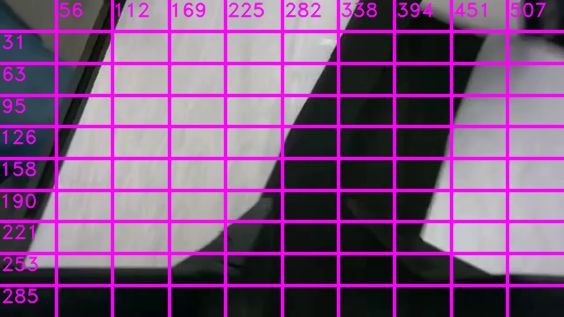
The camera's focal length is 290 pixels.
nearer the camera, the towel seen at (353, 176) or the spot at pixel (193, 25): towel seen at (353, 176)
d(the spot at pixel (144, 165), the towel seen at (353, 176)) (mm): 123
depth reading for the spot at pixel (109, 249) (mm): 152
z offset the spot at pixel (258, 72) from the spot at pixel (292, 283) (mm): 43
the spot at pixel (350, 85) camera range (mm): 188
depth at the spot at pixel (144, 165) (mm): 166
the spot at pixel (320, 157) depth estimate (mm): 172
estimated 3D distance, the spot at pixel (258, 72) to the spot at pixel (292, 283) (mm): 131
